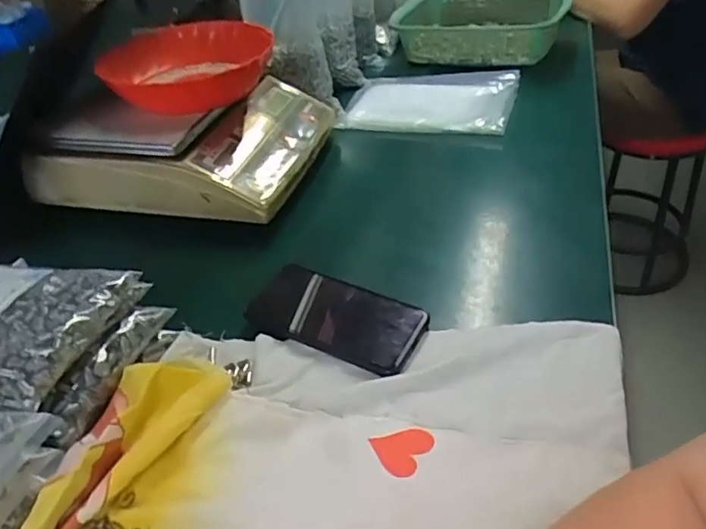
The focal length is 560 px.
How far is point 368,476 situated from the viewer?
1.328 ft

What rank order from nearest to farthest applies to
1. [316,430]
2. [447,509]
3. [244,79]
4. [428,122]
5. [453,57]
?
[447,509] < [316,430] < [244,79] < [428,122] < [453,57]

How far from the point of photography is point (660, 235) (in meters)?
1.498

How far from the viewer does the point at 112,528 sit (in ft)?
1.300

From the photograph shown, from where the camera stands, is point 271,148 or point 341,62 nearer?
point 271,148

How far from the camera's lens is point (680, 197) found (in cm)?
143.2

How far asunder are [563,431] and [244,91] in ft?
1.687

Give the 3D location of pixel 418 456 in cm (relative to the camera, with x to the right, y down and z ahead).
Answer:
(4.8, 14.0, 40.9)

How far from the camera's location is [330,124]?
806mm

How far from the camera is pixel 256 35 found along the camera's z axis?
728mm

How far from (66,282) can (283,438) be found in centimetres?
21.4

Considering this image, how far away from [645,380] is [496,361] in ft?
4.580

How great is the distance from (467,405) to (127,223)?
0.482m

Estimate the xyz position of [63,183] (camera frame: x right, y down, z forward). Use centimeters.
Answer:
(-34.2, -9.7, 68.4)

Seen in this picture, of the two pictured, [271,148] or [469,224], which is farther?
[469,224]

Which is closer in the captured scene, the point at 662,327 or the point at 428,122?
the point at 428,122

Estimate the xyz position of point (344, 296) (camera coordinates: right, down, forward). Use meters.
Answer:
(-0.007, 0.030, 0.528)

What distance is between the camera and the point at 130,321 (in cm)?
47.9

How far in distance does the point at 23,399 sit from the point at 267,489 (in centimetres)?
17.5

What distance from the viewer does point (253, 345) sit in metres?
0.510

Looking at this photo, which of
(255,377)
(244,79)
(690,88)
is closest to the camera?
(255,377)

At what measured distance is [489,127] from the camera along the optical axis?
0.764 meters
